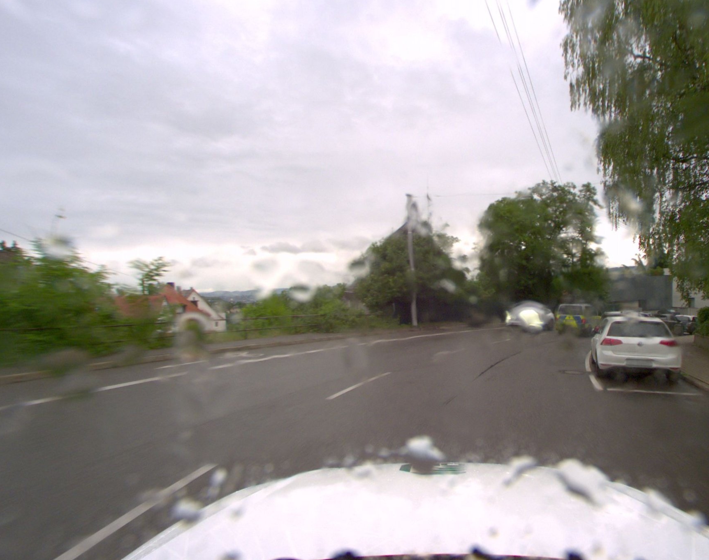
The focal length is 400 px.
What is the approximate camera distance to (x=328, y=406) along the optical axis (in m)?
6.39

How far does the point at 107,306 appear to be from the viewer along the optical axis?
1421 cm

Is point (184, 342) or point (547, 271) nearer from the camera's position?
point (184, 342)

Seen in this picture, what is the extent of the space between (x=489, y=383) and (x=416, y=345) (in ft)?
25.9

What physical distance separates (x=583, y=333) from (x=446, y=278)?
9686mm

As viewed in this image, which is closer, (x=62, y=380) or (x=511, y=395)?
(x=511, y=395)

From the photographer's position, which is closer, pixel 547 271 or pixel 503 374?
pixel 503 374

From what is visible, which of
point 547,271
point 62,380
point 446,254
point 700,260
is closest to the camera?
point 62,380

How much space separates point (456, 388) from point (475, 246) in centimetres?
4026

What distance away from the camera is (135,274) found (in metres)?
14.2

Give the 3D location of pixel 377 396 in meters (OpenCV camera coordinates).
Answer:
(0.46, 2.02, 6.95)

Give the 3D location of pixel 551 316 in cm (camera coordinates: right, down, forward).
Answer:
(1426, 250, 2651)

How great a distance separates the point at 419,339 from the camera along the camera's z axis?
1820cm

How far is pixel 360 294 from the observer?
25.7 meters

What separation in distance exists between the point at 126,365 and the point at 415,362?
7.26m

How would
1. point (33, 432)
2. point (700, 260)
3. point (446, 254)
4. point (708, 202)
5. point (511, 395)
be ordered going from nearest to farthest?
point (33, 432) < point (511, 395) < point (708, 202) < point (700, 260) < point (446, 254)

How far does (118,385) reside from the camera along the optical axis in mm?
8375

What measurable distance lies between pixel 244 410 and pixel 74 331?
7.35 metres

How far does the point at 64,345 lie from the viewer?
11194mm

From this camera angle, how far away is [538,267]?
3860 centimetres

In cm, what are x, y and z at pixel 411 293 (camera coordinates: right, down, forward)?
(389, 88, 2590)

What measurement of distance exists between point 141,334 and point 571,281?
1488 inches

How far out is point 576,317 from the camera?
21.4 m
